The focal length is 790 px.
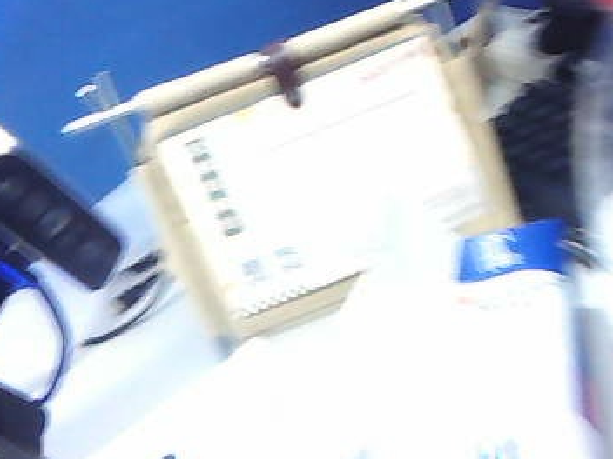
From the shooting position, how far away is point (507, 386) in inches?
11.81

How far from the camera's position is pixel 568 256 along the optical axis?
362 mm

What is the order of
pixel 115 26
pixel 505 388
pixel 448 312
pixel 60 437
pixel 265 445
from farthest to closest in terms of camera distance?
pixel 115 26
pixel 60 437
pixel 265 445
pixel 448 312
pixel 505 388

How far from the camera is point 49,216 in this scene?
0.264 m

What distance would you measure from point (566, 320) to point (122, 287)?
362mm

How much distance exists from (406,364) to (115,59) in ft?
1.344

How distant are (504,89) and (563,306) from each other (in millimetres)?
337

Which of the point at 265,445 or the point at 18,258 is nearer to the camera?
the point at 18,258

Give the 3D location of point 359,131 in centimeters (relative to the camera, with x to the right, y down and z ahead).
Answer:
(3.0, -5.6, 45.1)

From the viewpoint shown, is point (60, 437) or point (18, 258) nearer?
point (18, 258)

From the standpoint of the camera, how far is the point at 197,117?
46.2cm

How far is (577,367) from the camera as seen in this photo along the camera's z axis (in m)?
0.309

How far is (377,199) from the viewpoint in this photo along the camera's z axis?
18.04 inches

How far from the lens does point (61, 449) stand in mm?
484

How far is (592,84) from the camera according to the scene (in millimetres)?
219

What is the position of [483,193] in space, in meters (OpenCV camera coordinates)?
(0.102, -0.020, 0.453)

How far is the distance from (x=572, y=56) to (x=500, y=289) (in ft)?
0.940
